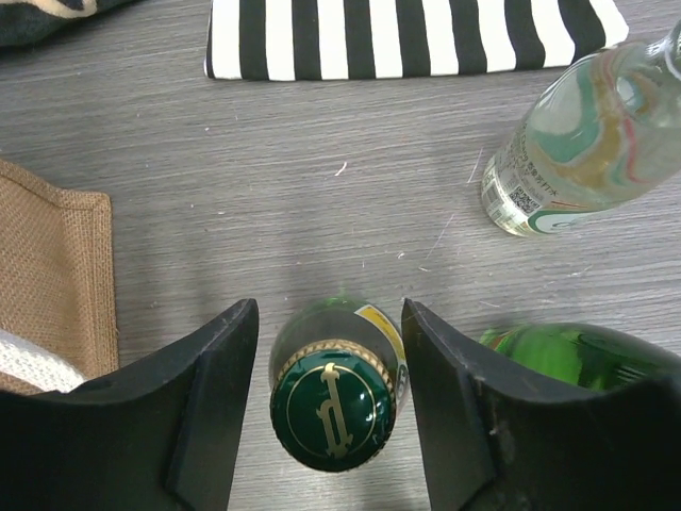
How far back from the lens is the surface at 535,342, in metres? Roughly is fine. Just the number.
0.20
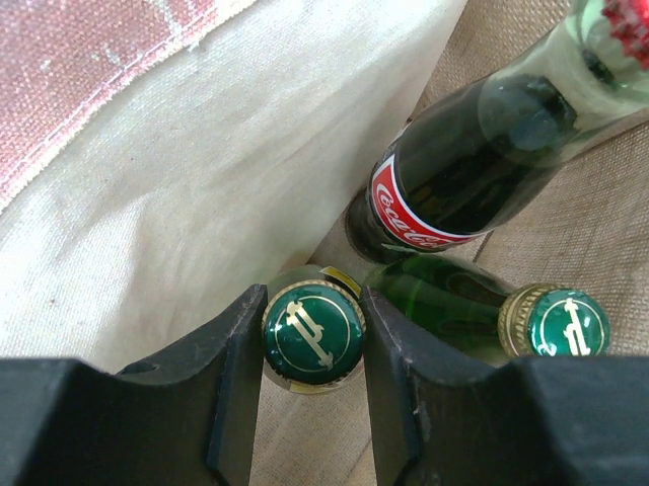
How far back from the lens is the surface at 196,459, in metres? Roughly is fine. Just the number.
0.07
